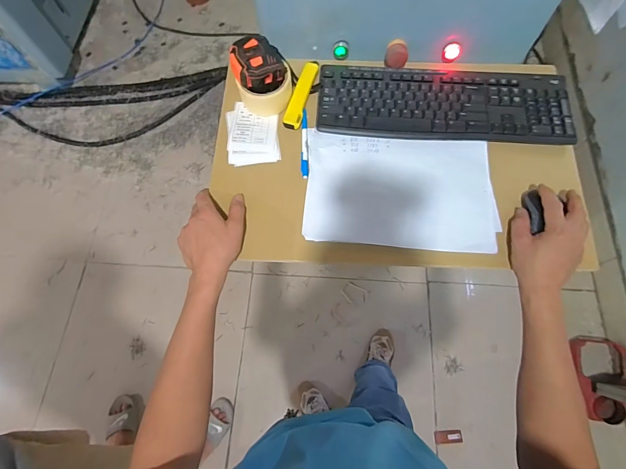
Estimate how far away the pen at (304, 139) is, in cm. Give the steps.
Edge pixels: (304, 109), (304, 178)
Physical size across the line of sight ≈ 11.8 cm
Apparent size = 178 - 109 = 69 px
Focal length ≈ 350 px
Depth = focal length * physical size / apparent size = 350 * 11.8 / 69 = 59.9 cm
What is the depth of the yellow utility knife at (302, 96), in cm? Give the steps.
Edge pixels: (312, 61), (289, 129)
Physical size across the line of sight ≈ 12.6 cm
Apparent size = sqrt((312 - 289)^2 + (129 - 61)^2) = 72 px
Depth = focal length * physical size / apparent size = 350 * 12.6 / 72 = 61.2 cm
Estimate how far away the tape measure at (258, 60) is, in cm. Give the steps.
Edge pixels: (258, 35), (258, 94)
Physical size across the line of sight ≈ 9.8 cm
Apparent size = 94 - 35 = 59 px
Depth = focal length * physical size / apparent size = 350 * 9.8 / 59 = 58.1 cm
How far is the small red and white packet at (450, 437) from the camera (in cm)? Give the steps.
Edge pixels: (434, 438), (462, 435)
Physical size across the line of sight ≈ 11.2 cm
Apparent size = sqrt((462 - 434)^2 + (438 - 435)^2) = 28 px
Depth = focal length * physical size / apparent size = 350 * 11.2 / 28 = 140.0 cm
